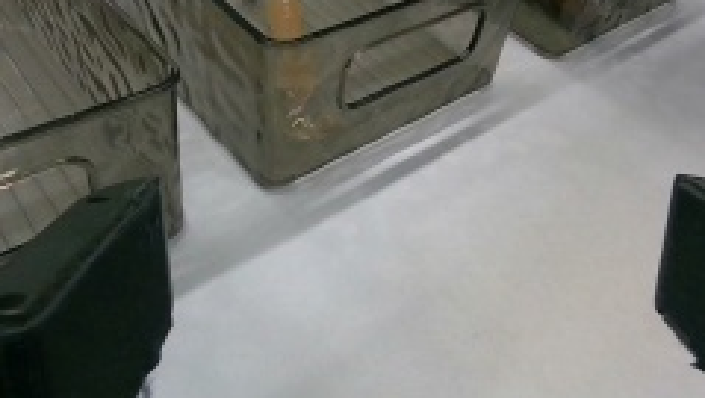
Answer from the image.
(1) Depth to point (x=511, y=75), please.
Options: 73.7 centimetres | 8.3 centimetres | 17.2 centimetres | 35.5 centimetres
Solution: 35.5 centimetres
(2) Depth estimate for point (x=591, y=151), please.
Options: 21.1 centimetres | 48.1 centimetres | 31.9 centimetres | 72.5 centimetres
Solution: 31.9 centimetres
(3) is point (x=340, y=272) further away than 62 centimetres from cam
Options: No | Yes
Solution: No
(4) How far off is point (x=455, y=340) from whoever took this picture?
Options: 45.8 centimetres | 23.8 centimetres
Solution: 23.8 centimetres
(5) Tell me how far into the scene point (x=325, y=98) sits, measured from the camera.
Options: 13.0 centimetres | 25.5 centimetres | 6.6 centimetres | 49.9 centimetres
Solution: 25.5 centimetres
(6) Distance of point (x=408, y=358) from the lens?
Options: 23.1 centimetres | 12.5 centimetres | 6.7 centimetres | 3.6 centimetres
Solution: 23.1 centimetres
